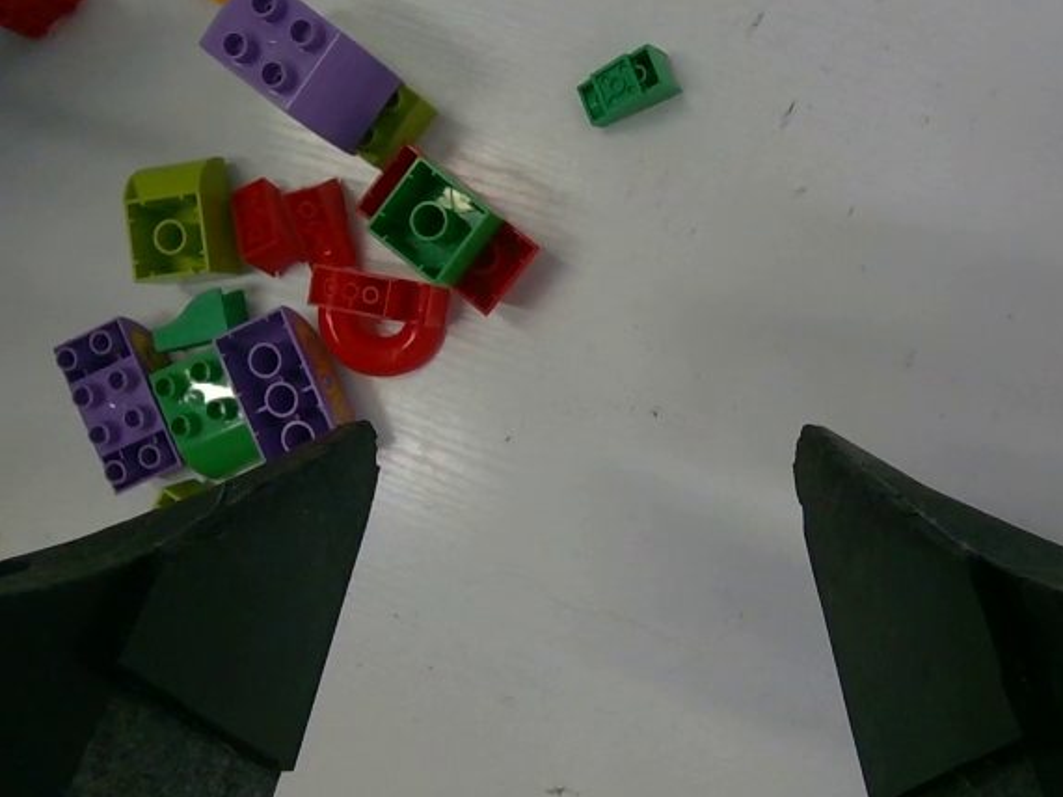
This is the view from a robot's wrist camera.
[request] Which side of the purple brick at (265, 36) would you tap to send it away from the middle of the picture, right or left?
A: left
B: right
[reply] B
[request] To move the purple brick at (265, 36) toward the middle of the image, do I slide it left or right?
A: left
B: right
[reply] B
